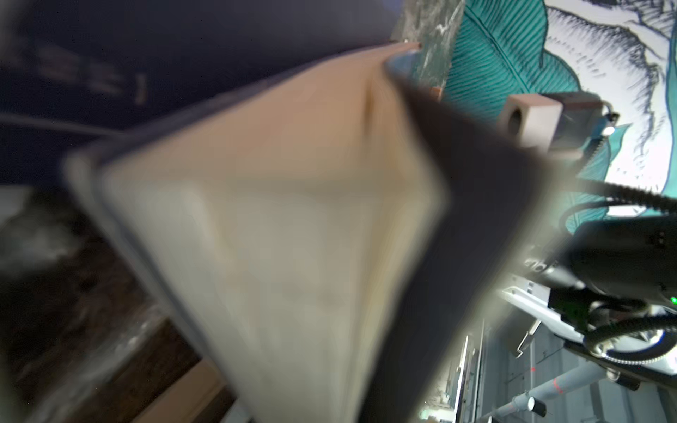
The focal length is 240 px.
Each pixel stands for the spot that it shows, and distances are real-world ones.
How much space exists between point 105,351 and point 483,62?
0.64 meters

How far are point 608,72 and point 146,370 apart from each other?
67.6 cm

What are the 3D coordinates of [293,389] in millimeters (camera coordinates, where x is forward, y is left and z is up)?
(53, 8, -38)

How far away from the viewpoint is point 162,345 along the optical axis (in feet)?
0.25

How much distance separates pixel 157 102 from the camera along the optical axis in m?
0.05

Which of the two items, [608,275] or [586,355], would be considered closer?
[608,275]

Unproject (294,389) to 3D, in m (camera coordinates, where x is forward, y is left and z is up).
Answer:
(0.053, 0.008, -0.039)

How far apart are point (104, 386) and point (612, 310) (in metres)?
0.38

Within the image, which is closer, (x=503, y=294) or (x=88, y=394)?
(x=88, y=394)

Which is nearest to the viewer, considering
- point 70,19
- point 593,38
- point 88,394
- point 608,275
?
point 70,19

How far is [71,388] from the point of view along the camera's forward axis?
2.23 inches

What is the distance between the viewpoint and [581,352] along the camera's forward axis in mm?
352

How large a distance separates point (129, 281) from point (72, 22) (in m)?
0.05

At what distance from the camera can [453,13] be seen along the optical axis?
33.5 centimetres

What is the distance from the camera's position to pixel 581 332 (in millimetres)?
261

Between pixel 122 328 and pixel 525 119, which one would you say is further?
pixel 525 119

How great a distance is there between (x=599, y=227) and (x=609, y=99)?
0.38m

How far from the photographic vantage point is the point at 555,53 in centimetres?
42.4

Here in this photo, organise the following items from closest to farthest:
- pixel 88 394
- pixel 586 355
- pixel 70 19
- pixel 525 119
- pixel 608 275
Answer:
pixel 70 19
pixel 88 394
pixel 525 119
pixel 608 275
pixel 586 355

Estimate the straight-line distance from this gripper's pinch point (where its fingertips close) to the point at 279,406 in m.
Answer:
0.04

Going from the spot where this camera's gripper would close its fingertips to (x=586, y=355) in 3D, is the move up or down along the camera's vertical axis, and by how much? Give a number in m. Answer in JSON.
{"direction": "down", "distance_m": 0.156}

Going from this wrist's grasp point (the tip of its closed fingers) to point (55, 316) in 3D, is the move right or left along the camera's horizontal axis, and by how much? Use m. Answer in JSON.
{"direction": "left", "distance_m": 0.057}

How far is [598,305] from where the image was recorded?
0.775ft

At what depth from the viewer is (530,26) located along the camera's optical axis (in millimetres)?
420

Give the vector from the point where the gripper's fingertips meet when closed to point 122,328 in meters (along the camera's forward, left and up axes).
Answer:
(-0.031, 0.055, 0.020)

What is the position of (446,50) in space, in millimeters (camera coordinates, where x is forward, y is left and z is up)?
(372, -181, 225)

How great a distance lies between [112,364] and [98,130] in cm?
5.9
